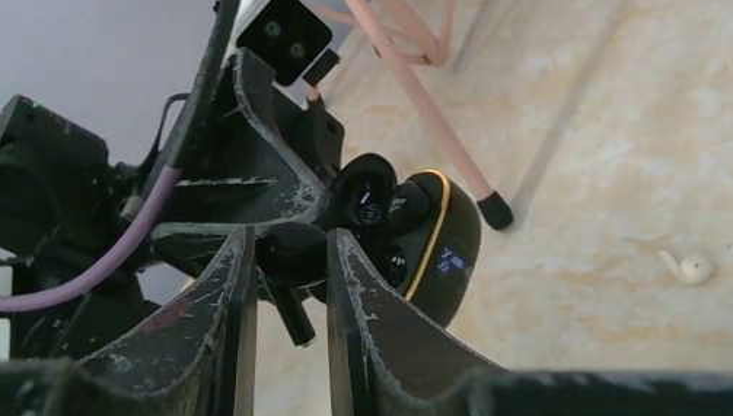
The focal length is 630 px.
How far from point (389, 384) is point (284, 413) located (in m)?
0.477

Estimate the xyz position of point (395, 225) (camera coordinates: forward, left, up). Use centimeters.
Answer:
(20.4, -0.9, -0.5)

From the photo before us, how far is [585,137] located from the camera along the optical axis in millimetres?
471

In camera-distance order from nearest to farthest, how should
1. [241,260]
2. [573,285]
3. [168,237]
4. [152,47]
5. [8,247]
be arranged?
[241,260], [168,237], [8,247], [573,285], [152,47]

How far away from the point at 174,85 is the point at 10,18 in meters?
0.186

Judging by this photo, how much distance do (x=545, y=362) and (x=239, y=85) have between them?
25.7 centimetres

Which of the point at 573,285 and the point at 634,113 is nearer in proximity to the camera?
the point at 573,285

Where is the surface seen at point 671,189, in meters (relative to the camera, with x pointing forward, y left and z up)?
(0.408, -0.189, 0.013)

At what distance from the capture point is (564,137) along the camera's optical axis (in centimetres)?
48.3

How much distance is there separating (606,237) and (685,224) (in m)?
0.046

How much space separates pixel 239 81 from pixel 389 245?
0.363ft

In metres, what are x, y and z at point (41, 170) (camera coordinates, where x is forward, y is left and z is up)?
(0.292, 0.157, 0.018)

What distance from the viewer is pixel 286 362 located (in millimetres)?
546

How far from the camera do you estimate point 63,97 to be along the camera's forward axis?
641 millimetres

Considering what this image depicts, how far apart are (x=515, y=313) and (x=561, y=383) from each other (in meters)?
0.409

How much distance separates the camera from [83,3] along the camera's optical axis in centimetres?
63.4

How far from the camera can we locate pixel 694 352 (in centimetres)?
35.2

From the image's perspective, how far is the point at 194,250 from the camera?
0.794 feet

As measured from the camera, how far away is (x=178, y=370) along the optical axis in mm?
71

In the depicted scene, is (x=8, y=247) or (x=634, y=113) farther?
(x=634, y=113)

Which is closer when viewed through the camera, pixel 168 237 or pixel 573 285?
pixel 168 237

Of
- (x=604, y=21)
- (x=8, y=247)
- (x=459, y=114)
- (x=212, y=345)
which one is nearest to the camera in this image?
(x=212, y=345)

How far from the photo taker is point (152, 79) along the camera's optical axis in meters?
0.696
